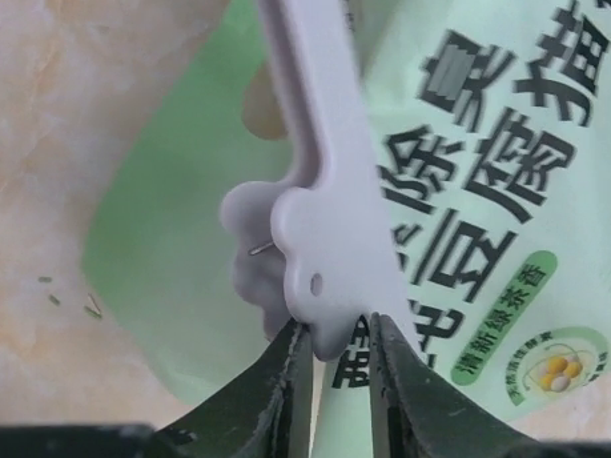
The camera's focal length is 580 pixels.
### is the light green bag located at [530, 35] on the right or left of the robot hand in this shot?
Right.

### From the camera's view, compared with the light green bag located at [530, 35], is the white clip located at [314, 272] right or left?
Left.

### Compared with the white clip located at [314, 272], is the light green bag located at [530, 35] down or up in the picture?
Up.

